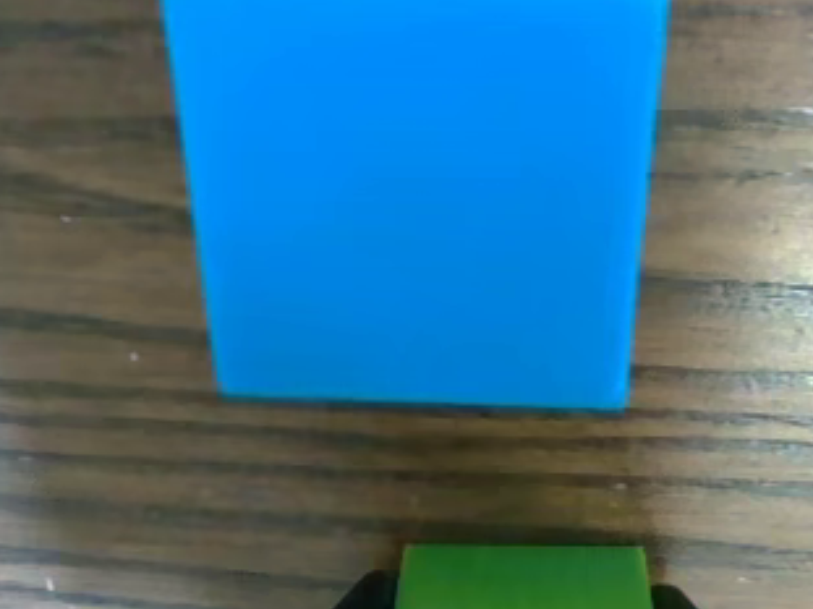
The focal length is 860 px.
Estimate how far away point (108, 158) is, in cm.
7.4
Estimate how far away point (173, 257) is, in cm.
7.9
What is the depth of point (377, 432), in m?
0.088
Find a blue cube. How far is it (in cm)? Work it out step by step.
Pixel: (419, 77)
Edge pixels: (187, 163), (647, 179)
Apparent span = √((647 − 187)² + (179 − 163)²) = 460 px
Physical span ≈ 2.6 cm
Distance = focal length × physical span ÷ apparent span = 860 × 2.6 ÷ 460 = 4.9 cm
